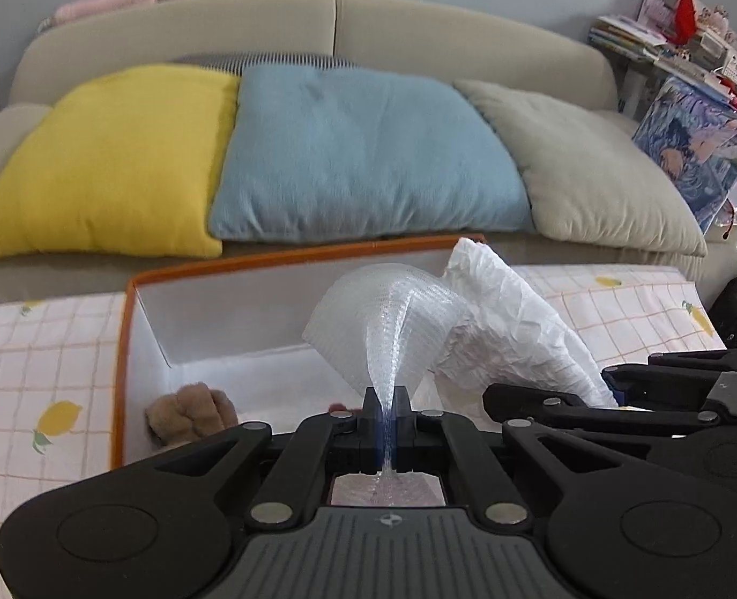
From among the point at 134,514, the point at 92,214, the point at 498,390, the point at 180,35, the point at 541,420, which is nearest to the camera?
the point at 134,514

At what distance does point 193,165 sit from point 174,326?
0.736 feet

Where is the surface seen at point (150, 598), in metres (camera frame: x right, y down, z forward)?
(-0.031, 0.040, 0.037)

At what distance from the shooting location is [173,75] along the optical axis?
54.4 cm

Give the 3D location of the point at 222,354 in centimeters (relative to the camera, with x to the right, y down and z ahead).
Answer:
(-13.4, 5.0, 34.8)

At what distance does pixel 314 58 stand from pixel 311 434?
87.3cm

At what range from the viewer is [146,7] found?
0.738m

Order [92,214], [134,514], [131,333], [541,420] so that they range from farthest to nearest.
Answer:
1. [92,214]
2. [131,333]
3. [541,420]
4. [134,514]

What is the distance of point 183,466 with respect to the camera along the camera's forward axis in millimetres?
76

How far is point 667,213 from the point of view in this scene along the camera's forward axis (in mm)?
524

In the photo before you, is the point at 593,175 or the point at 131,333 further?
the point at 593,175

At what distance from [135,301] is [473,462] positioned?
10.63 inches

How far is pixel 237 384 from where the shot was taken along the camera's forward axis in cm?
33.7

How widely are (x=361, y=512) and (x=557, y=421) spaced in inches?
3.41

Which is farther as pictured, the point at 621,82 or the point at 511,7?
the point at 621,82

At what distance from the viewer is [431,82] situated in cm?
64.1

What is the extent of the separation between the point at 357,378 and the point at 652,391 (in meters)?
0.126

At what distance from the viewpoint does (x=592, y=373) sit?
14.6 cm

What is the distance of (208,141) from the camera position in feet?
1.513

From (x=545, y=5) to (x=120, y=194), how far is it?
140.1cm

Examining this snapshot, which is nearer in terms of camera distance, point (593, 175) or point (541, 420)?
point (541, 420)

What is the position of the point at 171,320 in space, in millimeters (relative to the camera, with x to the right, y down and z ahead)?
(-161, 17, 299)

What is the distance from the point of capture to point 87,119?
0.435 metres
